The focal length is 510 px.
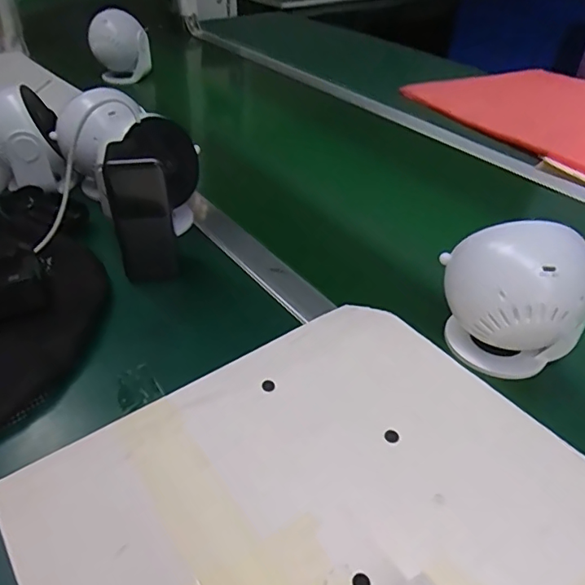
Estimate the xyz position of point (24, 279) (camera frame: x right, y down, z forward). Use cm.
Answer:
(-23.6, -1.2, 44.1)

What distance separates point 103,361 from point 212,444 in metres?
0.123

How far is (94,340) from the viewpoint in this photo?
42.9cm

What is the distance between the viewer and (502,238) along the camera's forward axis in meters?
0.391

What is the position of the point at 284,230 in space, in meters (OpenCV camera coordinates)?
(-0.036, -0.263, 2.186)

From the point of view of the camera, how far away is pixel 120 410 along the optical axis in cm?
38.7

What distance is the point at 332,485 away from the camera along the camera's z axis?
34.8cm

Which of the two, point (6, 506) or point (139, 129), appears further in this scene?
point (139, 129)

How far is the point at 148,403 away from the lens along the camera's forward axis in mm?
395

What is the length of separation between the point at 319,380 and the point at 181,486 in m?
0.137

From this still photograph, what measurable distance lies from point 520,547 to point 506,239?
8.19 inches

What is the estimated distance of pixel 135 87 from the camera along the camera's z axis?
104.5 centimetres

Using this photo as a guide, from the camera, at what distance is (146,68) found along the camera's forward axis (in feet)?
3.275

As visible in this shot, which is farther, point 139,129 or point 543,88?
point 543,88

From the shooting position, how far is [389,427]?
1.264ft

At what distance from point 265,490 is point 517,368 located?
0.801 feet

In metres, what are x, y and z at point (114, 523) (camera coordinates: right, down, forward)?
(-0.113, 0.146, 0.317)

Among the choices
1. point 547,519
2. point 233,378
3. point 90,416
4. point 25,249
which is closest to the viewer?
point 547,519

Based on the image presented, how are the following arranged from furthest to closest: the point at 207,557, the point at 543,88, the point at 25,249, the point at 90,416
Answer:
the point at 543,88 → the point at 25,249 → the point at 90,416 → the point at 207,557

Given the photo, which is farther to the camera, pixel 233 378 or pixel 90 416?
pixel 233 378

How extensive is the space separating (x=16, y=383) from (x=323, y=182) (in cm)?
182.5

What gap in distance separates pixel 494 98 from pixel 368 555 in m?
0.962

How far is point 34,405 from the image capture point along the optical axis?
384 mm
